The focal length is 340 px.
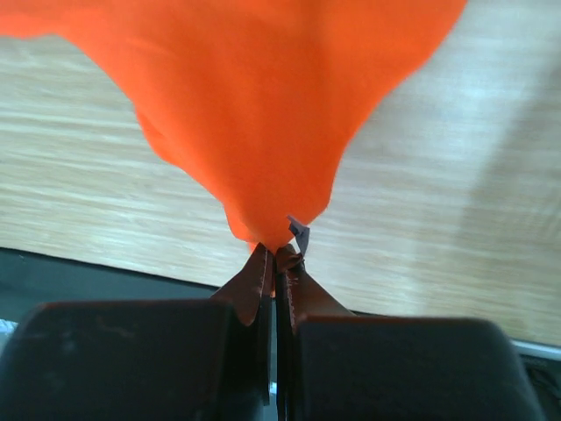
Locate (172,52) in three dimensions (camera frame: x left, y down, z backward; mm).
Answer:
(58, -83, -179)

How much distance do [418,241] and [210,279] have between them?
162mm

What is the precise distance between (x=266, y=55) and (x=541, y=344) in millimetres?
268

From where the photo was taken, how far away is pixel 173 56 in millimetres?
180

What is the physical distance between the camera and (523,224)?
7.86 inches

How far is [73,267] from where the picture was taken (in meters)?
0.309

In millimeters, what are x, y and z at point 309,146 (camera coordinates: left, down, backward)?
(-15, -35, -186)

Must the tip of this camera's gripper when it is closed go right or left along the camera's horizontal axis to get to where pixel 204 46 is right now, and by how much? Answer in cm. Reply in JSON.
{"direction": "left", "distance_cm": 3.7}

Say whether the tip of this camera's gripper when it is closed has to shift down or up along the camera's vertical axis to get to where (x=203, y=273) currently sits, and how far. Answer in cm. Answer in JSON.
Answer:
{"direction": "down", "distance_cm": 3.3}

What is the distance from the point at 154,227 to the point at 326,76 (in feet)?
0.560

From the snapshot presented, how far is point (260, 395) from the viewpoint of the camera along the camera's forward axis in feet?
0.236

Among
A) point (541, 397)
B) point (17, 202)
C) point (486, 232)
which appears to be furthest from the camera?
point (17, 202)

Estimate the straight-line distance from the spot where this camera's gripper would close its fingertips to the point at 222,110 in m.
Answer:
0.086

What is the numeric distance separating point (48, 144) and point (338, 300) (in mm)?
242

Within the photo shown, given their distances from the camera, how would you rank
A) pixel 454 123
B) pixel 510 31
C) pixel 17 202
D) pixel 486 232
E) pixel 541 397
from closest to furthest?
pixel 510 31
pixel 454 123
pixel 486 232
pixel 541 397
pixel 17 202

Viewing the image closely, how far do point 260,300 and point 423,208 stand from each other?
6.11 inches

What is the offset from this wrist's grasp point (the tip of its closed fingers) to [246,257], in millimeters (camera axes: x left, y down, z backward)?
(24, 18, -110)

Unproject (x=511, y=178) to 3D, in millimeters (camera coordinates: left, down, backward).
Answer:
(-127, -17, -188)

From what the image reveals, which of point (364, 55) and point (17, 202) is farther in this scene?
point (17, 202)

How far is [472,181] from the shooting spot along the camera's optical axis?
0.193 metres

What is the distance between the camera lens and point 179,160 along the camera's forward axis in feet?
0.714

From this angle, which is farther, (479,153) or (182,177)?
(182,177)

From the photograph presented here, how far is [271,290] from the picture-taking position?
0.095m

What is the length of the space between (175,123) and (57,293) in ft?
0.821

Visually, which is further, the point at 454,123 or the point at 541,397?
the point at 541,397

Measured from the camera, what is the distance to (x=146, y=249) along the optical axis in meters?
0.279

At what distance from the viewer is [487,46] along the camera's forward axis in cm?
15.9
